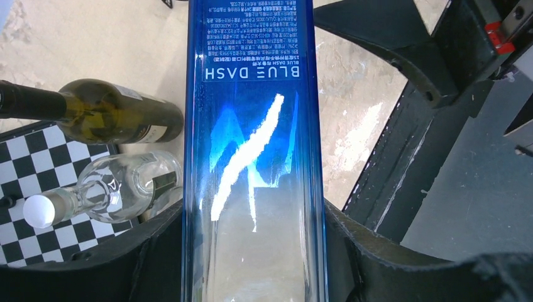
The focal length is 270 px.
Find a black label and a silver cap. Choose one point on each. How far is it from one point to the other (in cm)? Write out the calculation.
Black label: at (165, 180), depth ≈ 41.3 cm
Silver cap: at (45, 209), depth ≈ 25.0 cm
Gap in the image plane ≈ 5.0 cm
Depth gap = 41.3 − 25.0 = 16.3 cm
Straight-line distance = √(gap in the image plane² + depth gap²) = √(5.0² + 16.3²) = 17.0 cm
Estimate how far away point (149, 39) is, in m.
0.479
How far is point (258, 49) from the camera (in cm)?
12.0
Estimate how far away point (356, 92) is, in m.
0.461
